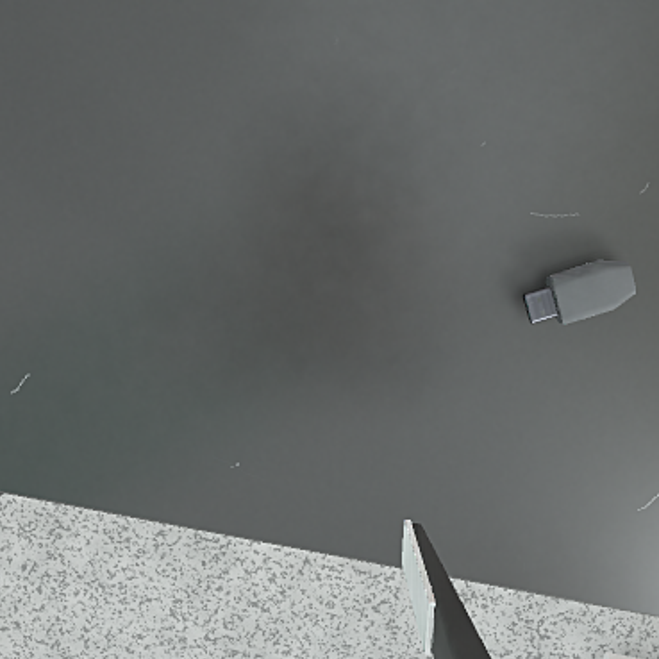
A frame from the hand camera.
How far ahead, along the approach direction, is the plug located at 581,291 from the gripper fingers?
about 4cm

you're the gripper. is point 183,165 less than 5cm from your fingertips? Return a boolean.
false

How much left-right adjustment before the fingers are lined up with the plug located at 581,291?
right: 9cm

